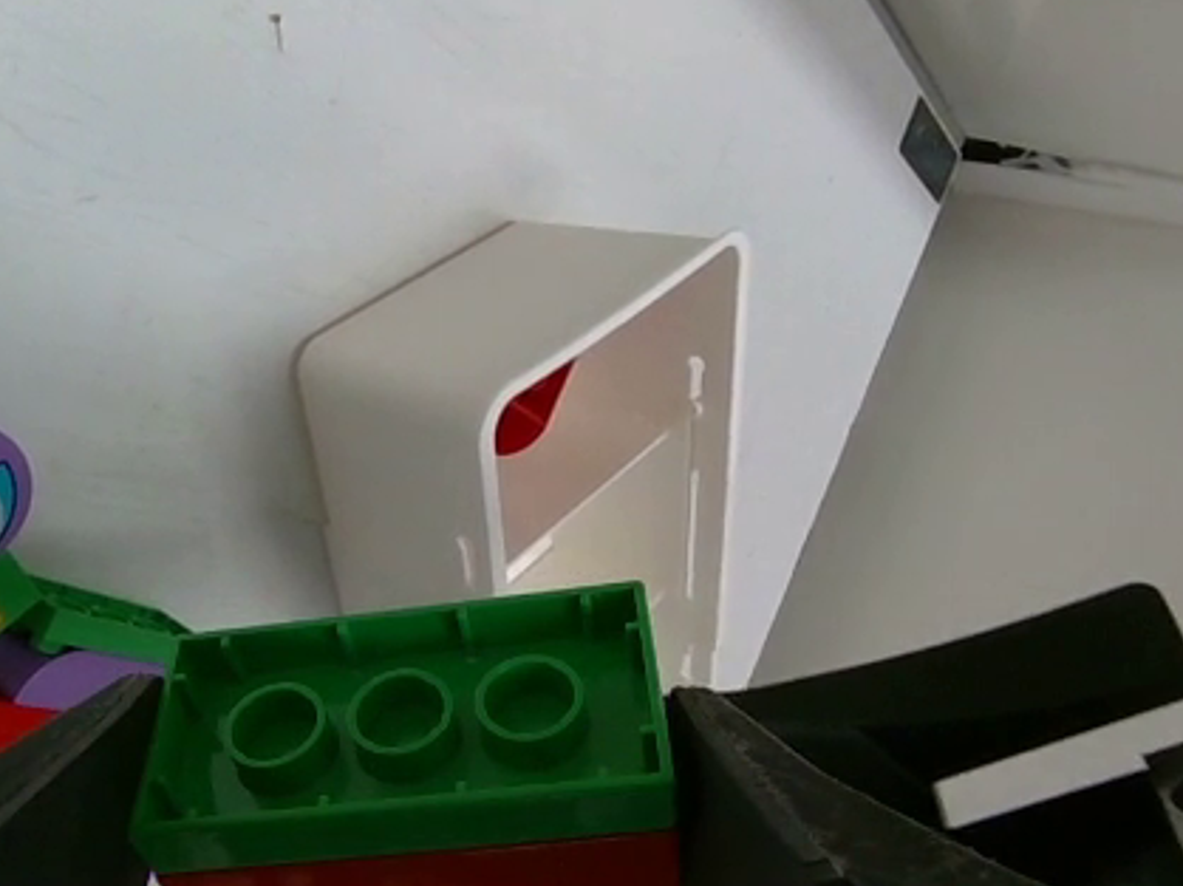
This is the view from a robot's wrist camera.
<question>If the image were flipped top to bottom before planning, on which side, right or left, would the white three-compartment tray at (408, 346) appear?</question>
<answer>Left</answer>
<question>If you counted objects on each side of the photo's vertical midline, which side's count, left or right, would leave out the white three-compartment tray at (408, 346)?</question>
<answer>Right</answer>
